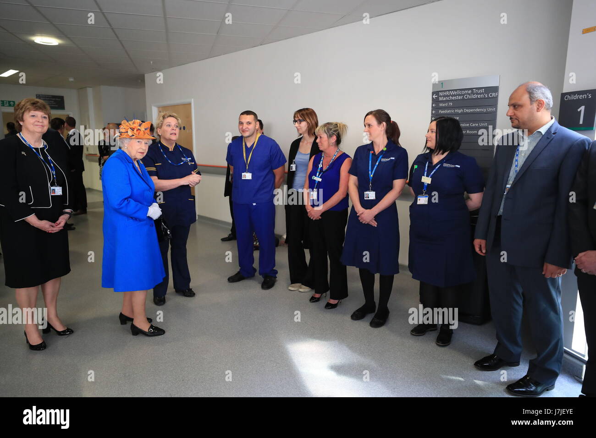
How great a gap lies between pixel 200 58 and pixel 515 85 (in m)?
4.99

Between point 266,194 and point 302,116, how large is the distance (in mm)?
788

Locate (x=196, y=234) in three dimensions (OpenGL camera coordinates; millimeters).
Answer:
(-1566, -237, -6133)

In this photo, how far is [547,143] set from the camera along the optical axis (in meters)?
2.01

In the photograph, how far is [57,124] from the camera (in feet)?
18.0

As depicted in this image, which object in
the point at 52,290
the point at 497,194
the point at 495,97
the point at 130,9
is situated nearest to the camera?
the point at 497,194

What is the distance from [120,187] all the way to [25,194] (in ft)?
2.11

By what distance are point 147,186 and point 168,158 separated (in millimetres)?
735

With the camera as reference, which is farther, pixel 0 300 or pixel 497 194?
pixel 0 300

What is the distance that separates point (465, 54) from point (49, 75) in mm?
8641

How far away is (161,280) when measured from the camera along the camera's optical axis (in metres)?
2.71

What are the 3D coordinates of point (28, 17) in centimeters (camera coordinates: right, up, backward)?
(-304, 228, -449)

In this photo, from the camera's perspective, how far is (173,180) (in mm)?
3174

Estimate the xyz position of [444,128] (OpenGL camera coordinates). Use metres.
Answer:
(0.93, 0.57, -2.52)

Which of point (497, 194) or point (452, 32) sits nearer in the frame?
point (497, 194)

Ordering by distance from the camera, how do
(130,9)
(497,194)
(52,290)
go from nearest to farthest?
(497,194), (52,290), (130,9)

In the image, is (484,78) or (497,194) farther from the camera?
(484,78)

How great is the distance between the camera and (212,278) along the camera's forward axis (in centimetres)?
411

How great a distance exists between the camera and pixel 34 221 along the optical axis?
2479 mm

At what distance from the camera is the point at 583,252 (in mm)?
1859

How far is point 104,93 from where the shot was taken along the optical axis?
992 cm

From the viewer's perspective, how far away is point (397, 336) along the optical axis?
2.86 metres

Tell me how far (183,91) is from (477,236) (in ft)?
20.5
